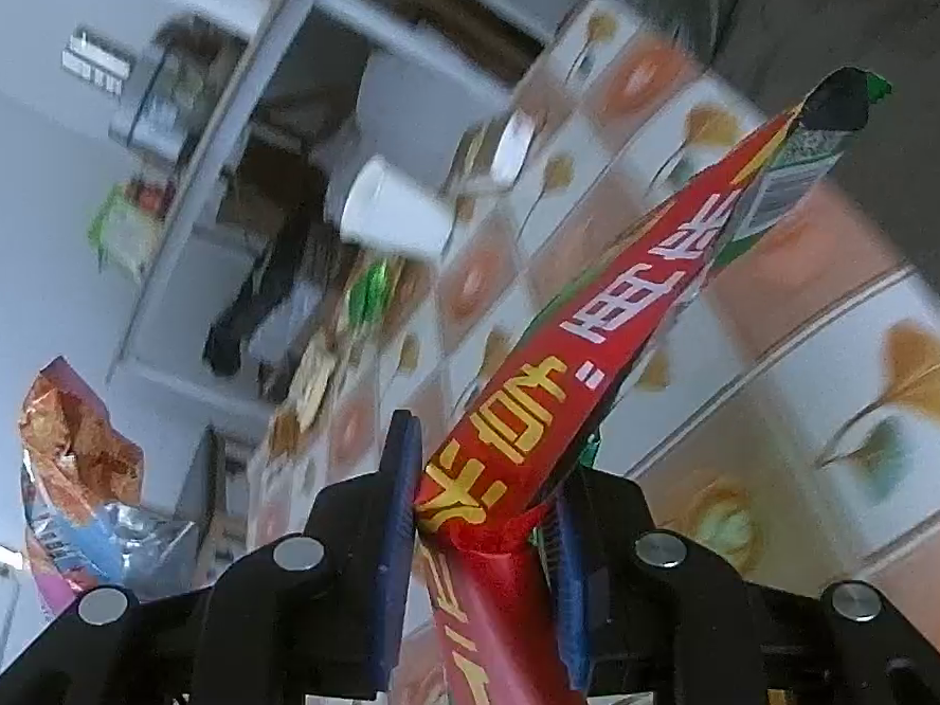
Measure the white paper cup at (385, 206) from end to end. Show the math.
True size: about 10.4 cm
Endpoints: (349, 192), (450, 232)
Size in the image = sqrt((450 - 349)^2 + (232 - 192)^2) = 109 px
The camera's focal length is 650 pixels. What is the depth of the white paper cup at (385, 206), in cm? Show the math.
Depth = focal length * true size / size in the image = 650 * 10.4 / 109 = 62.0 cm
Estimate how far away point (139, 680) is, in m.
0.062
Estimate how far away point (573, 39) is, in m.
0.545
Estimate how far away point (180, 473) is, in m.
1.851
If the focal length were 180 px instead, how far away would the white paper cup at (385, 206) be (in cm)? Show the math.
Depth = focal length * true size / size in the image = 180 * 10.4 / 109 = 17.2 cm
